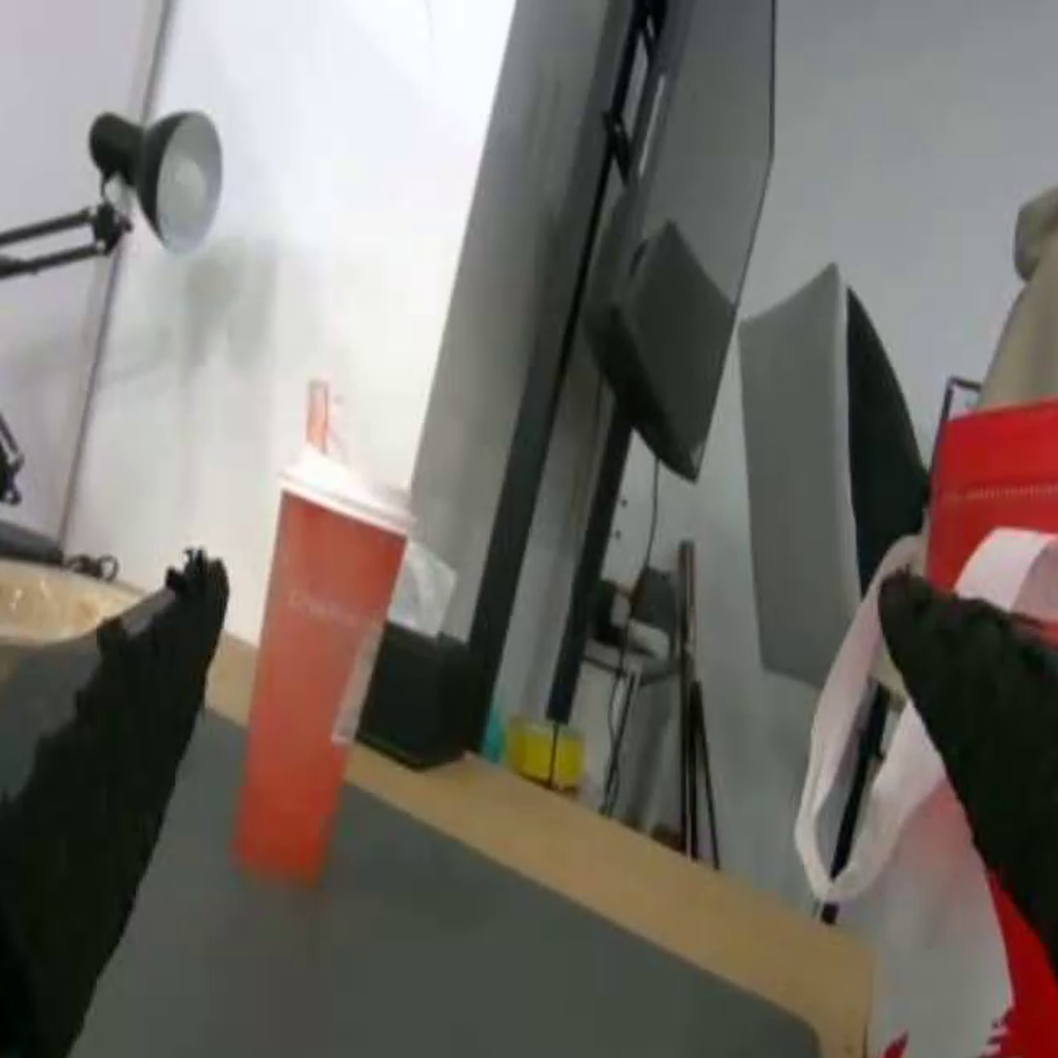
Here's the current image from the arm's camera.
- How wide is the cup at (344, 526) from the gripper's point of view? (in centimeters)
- About 6.5 cm.
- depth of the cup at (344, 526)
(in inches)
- That's 17.5 in.
